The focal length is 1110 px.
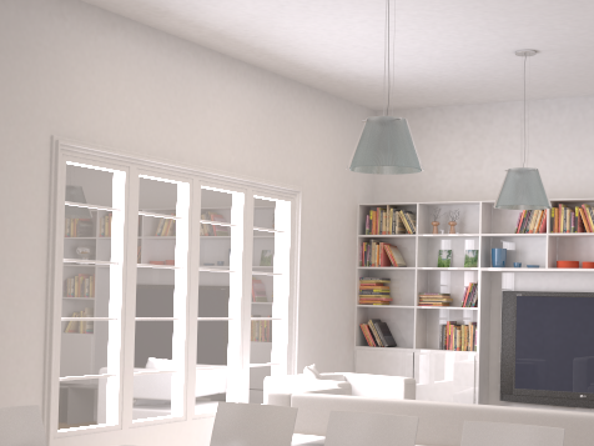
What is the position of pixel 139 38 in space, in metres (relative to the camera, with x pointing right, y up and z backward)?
(-1.17, 1.37, -8.32)

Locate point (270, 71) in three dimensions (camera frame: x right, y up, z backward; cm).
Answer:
(-24, 134, -993)

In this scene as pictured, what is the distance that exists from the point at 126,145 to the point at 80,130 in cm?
51

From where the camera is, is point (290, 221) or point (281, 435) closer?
point (281, 435)

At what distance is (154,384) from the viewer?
334 inches

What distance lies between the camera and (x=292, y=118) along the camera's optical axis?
33.7ft

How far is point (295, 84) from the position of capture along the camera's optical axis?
33.8 ft

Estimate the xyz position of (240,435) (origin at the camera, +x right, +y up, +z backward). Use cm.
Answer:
(-29, -108, -562)

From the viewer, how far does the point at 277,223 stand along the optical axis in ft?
33.1

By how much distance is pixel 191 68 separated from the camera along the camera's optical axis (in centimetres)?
889

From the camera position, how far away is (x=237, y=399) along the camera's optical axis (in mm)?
9414

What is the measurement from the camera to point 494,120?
1111cm

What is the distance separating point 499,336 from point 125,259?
431cm

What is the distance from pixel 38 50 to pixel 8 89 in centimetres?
40

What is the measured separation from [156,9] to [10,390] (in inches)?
112

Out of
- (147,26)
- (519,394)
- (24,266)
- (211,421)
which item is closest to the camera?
(24,266)

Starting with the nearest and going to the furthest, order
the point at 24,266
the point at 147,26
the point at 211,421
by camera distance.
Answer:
the point at 24,266 → the point at 147,26 → the point at 211,421

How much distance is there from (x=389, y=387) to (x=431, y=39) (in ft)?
9.57

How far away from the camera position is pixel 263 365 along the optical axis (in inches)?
388

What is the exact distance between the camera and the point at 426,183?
1144cm

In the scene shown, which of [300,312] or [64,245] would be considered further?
[300,312]

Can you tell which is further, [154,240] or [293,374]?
[293,374]

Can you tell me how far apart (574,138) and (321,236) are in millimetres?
2628
